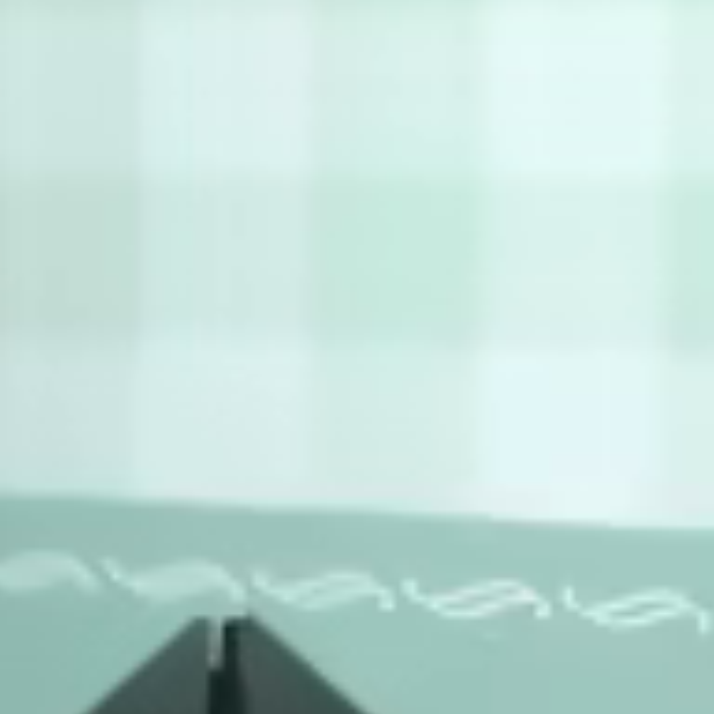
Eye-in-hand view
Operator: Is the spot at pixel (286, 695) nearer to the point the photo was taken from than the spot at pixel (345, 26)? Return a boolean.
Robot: true
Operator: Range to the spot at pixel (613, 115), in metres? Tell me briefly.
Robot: 0.384 m or so.
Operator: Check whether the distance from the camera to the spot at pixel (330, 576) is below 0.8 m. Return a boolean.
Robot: true
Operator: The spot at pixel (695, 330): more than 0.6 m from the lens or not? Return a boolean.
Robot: false
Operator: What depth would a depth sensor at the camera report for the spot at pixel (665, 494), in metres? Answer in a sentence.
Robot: It's about 0.389 m away.
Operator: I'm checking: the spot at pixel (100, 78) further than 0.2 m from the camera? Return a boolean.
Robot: true
